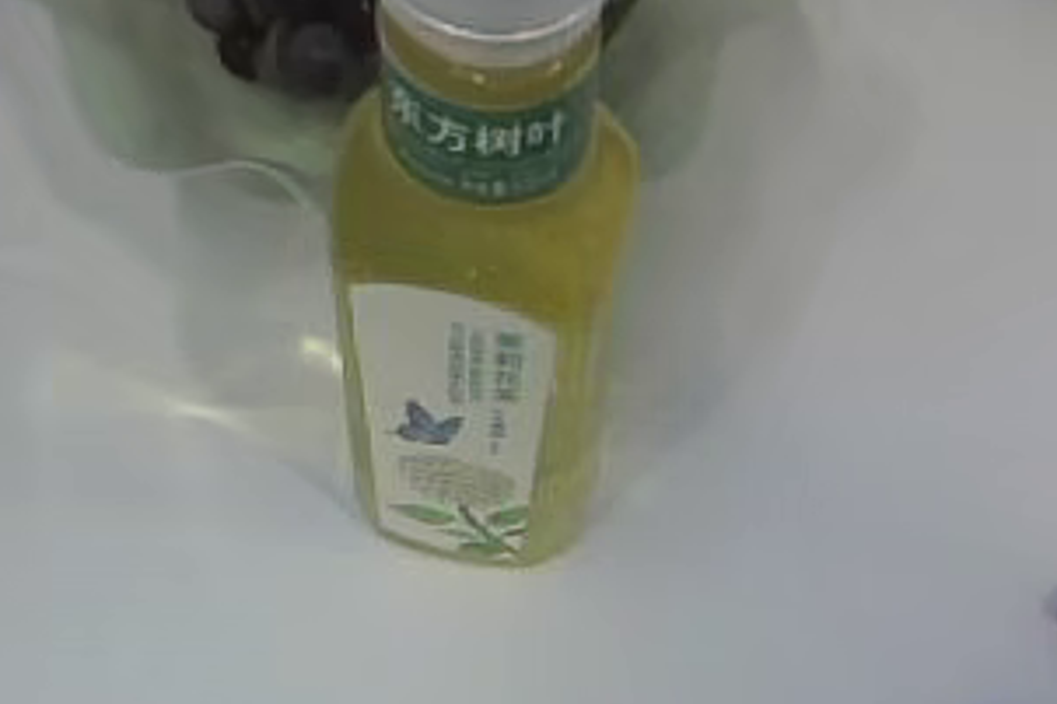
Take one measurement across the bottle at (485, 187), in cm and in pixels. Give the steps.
Real size ≈ 5.8 cm
Endpoints: (342, 168), (630, 207)
Apparent size = √((630 - 342)² + (207 - 168)²) = 291 px
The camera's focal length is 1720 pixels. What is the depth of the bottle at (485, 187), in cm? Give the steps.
Depth = focal length · real size / apparent size = 1720 · 5.8 / 291 = 34.3 cm
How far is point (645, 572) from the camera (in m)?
0.47
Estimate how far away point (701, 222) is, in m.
0.52
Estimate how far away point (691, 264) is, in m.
0.51
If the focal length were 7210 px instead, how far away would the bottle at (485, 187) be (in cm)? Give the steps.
Depth = focal length · real size / apparent size = 7210 · 5.8 / 291 = 143.7 cm
